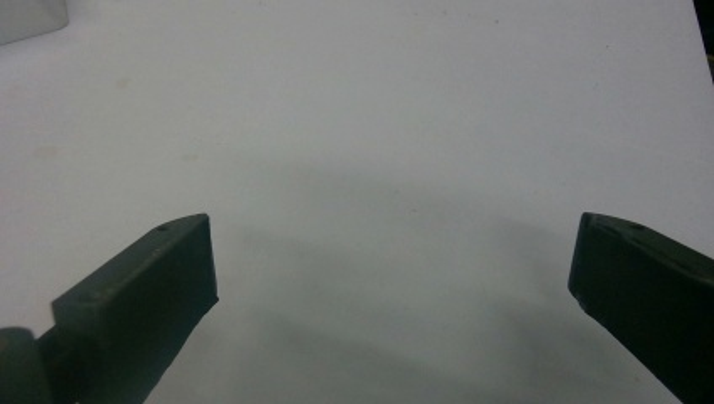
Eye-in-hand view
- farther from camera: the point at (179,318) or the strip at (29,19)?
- Probably the strip at (29,19).
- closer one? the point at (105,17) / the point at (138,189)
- Closer: the point at (138,189)
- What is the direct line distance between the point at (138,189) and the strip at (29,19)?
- ~12.0 centimetres
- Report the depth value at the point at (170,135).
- 14.9 centimetres or so.
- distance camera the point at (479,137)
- Roughly 14.6 centimetres from the viewpoint.
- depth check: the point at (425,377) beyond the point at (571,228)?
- nope
